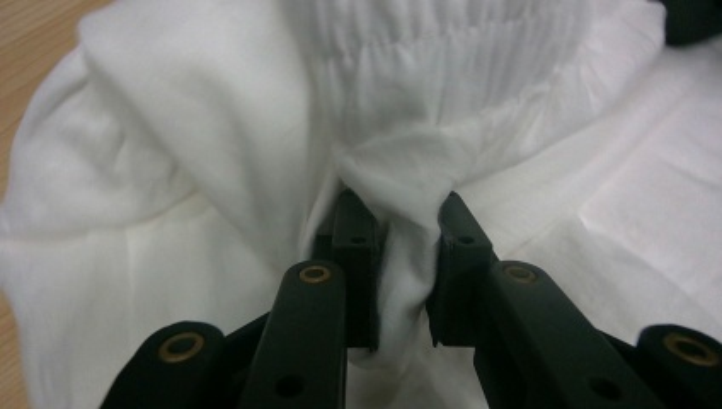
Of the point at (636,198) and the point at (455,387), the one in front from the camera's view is the point at (455,387).
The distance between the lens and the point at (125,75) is 11.6 centimetres.
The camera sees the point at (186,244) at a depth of 11.8 centimetres.
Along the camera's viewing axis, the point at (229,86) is 12.1 centimetres out.
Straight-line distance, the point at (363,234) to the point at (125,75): 9.4 centimetres.
